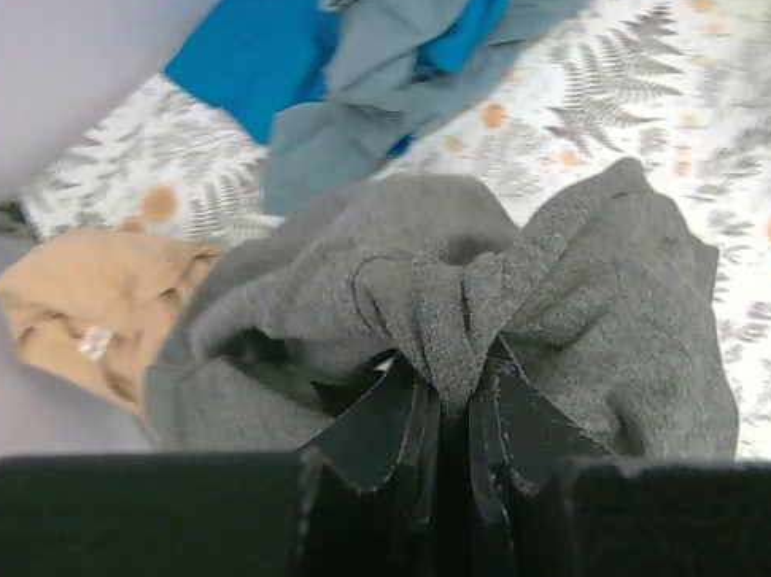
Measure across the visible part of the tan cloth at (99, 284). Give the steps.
True span ≈ 14.8 cm
Endpoints: (58, 374), (123, 232)
Span in the image = √((123 - 58)² + (374 - 232)²) = 156 px
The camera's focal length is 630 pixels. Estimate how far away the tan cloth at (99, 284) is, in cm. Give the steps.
Distance from the camera = focal length · true span / span in the image = 630 · 14.8 / 156 = 59.8 cm
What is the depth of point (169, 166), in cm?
63.6
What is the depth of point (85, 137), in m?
0.661
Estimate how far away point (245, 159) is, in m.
0.619
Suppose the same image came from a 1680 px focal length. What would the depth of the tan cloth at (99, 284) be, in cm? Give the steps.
Distance from the camera = focal length · true span / span in the image = 1680 · 14.8 / 156 = 159.4 cm
